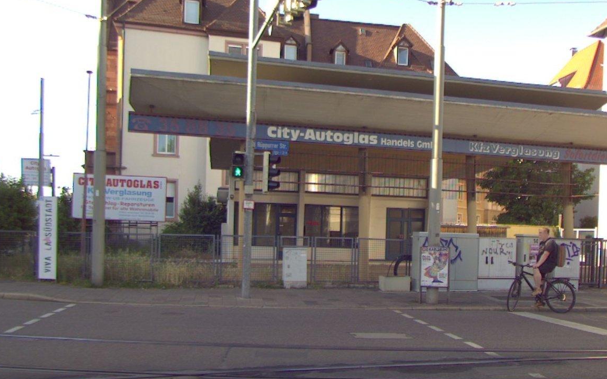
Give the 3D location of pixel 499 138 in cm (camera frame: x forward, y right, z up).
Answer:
(1532, 582, 144)

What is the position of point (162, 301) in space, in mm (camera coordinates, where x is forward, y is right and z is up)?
(9860, -2697, -2052)

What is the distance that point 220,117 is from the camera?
549 inches

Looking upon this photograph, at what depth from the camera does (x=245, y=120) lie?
1410 centimetres

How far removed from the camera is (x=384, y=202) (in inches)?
1035

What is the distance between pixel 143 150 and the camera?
105ft

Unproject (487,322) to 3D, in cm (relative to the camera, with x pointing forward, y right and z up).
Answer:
(834, 308, -213)

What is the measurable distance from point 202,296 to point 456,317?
16.7 ft

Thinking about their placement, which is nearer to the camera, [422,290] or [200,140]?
[422,290]

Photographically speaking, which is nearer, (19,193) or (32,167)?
(19,193)

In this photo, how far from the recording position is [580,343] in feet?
22.4

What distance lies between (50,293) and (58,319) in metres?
3.67

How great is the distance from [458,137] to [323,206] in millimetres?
13770

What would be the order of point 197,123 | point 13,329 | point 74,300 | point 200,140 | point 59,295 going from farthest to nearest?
1. point 200,140
2. point 197,123
3. point 59,295
4. point 74,300
5. point 13,329

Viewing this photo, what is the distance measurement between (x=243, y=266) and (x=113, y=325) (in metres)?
4.47

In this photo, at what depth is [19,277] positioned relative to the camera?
12287 millimetres

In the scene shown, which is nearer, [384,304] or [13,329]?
[13,329]

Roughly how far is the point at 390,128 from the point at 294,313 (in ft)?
25.0

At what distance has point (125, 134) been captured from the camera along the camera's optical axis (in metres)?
31.9

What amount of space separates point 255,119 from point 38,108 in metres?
15.5

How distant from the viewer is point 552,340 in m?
6.91

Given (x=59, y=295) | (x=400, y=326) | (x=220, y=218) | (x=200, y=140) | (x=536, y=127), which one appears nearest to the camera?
(x=400, y=326)

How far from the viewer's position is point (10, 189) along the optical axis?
52.0 ft
